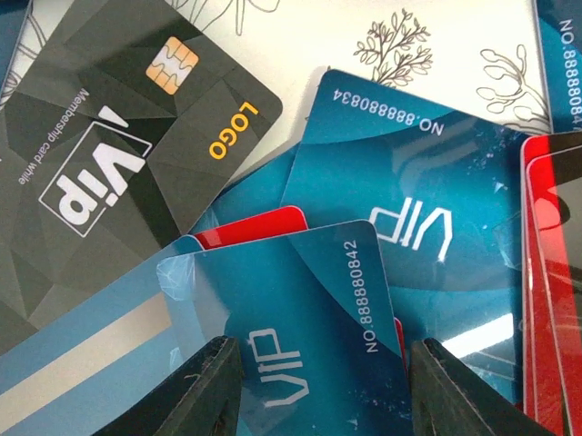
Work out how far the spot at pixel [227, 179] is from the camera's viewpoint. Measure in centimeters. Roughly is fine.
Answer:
Close to 10 centimeters.
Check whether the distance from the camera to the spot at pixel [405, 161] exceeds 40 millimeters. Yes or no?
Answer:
Yes.
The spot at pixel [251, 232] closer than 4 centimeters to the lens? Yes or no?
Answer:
No.
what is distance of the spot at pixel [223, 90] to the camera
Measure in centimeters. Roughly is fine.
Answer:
Depth: 10 centimeters.
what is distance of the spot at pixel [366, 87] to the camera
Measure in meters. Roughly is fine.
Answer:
The spot at pixel [366, 87] sits about 0.09 meters away.
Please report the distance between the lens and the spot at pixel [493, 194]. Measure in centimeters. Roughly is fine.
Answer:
Roughly 9 centimeters.
